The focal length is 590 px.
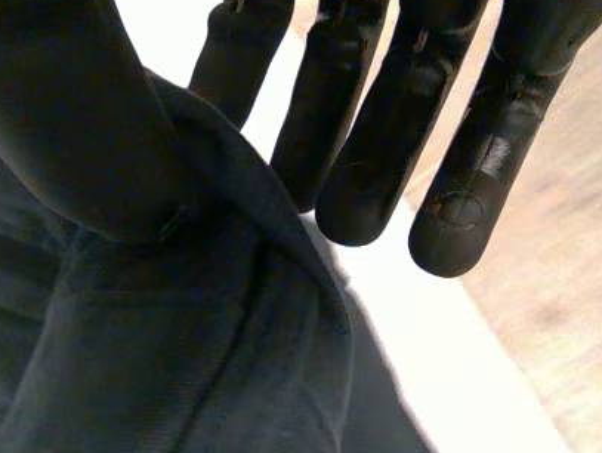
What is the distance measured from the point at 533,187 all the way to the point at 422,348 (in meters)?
0.217

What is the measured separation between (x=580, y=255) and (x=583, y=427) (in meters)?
0.176

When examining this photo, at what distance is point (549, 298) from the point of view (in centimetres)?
61.8

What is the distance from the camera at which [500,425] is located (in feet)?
1.814

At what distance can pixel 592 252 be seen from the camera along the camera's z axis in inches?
23.25

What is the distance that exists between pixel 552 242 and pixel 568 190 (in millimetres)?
55

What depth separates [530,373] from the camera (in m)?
0.631

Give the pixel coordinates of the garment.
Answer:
(141, 410)

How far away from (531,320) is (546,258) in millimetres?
68

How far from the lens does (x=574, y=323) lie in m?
0.602

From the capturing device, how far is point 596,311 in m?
0.589

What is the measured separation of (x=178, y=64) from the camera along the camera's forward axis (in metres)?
0.572

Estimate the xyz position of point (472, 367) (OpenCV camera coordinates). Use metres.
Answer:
(0.171, 0.141, 0.584)

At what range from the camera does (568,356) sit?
0.606 metres

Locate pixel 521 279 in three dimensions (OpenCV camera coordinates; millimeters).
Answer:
(235, 57, 635)
